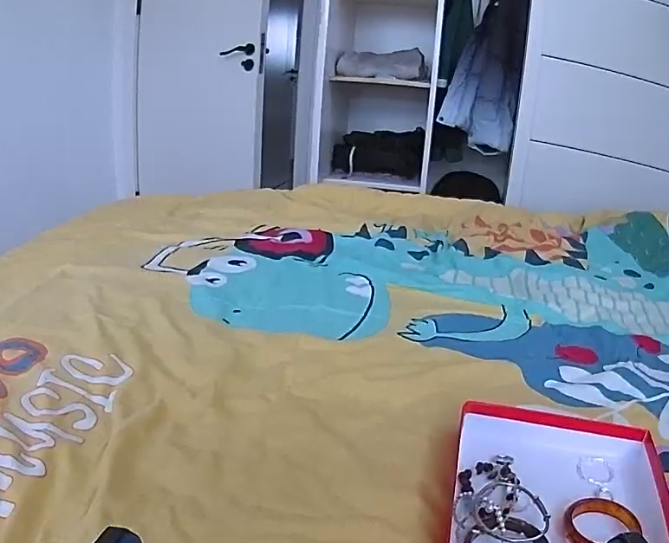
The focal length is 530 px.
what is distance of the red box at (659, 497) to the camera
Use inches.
15.6 inches
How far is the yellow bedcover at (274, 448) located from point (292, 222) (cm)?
76.3 centimetres
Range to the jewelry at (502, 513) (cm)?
40.6 centimetres
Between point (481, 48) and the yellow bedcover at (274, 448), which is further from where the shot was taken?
point (481, 48)
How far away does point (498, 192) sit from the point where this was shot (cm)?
208.1 centimetres
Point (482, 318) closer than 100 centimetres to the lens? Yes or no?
yes
